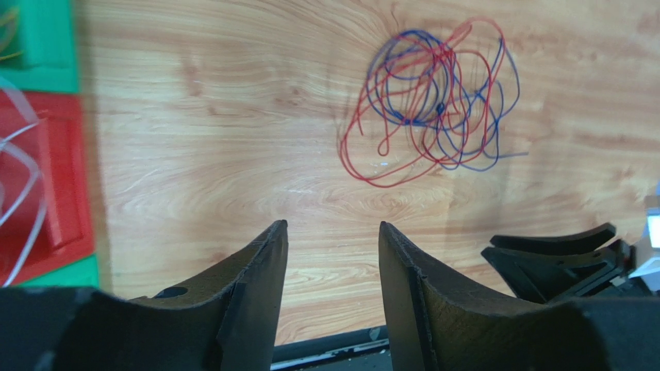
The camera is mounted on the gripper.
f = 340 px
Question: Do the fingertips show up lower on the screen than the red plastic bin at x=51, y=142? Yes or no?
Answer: Yes.

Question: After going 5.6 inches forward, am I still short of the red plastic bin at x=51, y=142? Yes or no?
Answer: no

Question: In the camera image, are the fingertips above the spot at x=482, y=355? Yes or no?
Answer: Yes.

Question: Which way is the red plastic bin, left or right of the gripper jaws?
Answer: Easy: left.

